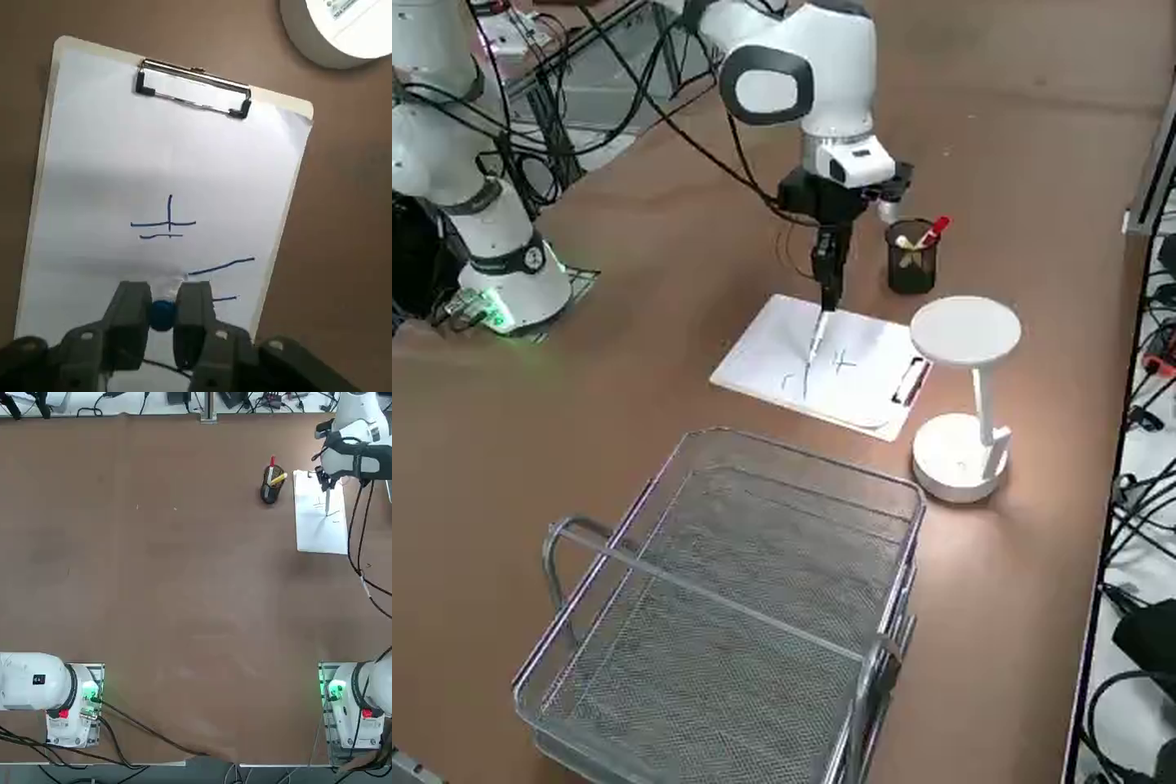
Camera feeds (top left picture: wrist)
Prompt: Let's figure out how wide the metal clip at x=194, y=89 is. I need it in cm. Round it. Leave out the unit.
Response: 3

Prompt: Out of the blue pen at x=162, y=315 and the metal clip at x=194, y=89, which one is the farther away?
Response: metal clip

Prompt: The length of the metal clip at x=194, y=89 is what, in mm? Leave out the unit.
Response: 95

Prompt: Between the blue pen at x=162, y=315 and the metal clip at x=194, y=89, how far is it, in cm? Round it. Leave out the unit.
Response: 19

